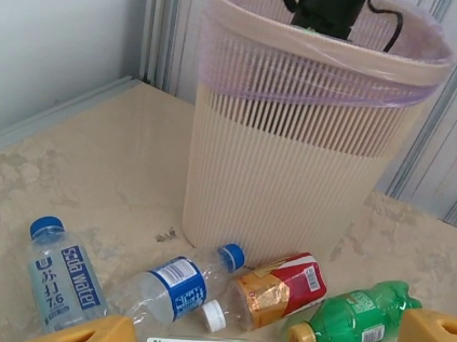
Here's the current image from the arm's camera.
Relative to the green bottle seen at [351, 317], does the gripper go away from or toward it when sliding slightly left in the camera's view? away from
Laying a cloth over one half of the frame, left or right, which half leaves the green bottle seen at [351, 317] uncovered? left
